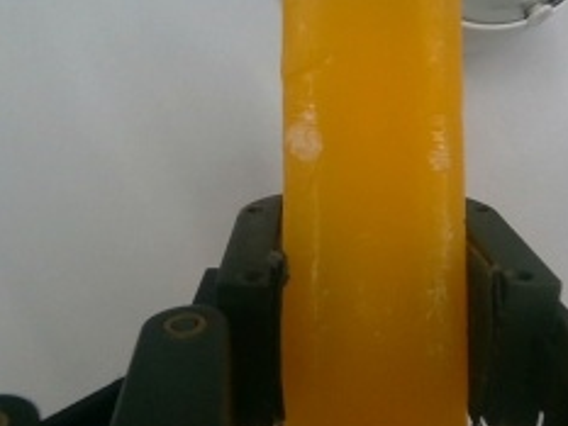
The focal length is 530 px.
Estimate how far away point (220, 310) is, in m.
0.077
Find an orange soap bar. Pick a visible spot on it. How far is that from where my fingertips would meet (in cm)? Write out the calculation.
Where the fingertips would meet: at (359, 249), depth ≈ 11.2 cm
Orange soap bar: at (374, 230), depth ≈ 8.2 cm
Forward = object depth − fingertip depth = 8.2 − 11.2 = -3.0 cm
Right of the fingertips ≈ 0.0 cm
Down from the fingertips ≈ -0.5 cm
Straight-line distance = √(forward² + right² + down²) = √((-3.0)² + 0.0² + (-0.5)²) = 3.0 cm
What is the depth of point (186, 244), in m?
0.207
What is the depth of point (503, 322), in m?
0.076
